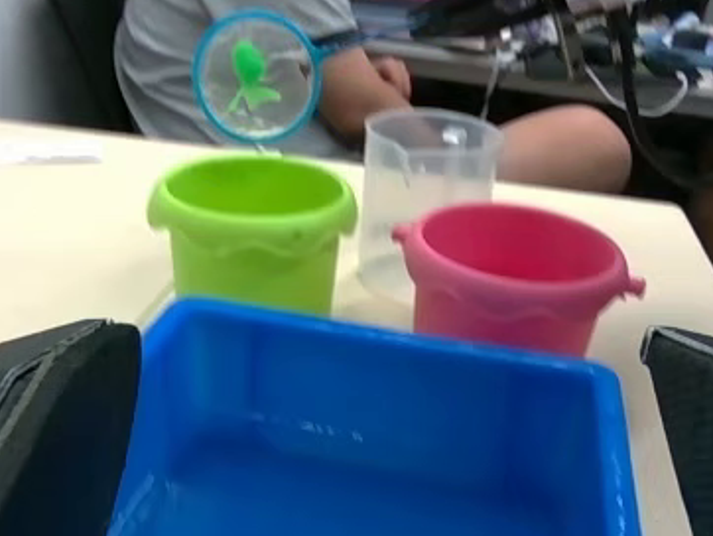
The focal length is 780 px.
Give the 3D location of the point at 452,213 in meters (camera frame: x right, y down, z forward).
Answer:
(0.054, -0.031, 0.449)

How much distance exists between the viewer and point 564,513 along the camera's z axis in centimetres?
32.0

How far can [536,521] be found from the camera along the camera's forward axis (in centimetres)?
32.9

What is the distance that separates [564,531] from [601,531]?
0.246 ft

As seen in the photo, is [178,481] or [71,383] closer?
[71,383]

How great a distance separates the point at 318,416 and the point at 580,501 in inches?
4.73

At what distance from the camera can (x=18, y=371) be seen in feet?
0.25

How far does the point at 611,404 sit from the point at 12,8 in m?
1.05

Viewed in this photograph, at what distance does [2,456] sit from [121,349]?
0.098 ft

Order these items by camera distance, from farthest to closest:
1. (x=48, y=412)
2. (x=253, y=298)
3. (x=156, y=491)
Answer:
(x=253, y=298)
(x=156, y=491)
(x=48, y=412)

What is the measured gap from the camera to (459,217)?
1.487 ft

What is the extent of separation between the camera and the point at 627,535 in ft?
0.77

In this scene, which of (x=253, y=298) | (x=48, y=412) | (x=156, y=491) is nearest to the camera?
(x=48, y=412)

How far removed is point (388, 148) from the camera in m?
0.51

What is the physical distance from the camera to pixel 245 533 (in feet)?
1.03

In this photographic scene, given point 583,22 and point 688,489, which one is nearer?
point 688,489

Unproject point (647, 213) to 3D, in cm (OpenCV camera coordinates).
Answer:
(27.1, -5.1, 72.1)

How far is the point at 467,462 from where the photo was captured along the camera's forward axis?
339 mm

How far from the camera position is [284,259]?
428mm

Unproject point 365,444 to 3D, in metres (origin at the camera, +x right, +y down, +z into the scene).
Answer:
(0.003, 0.079, 0.347)

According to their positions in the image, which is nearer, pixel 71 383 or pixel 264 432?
pixel 71 383

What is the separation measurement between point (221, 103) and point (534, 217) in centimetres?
20.2

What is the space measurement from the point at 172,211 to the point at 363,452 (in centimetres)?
17.0
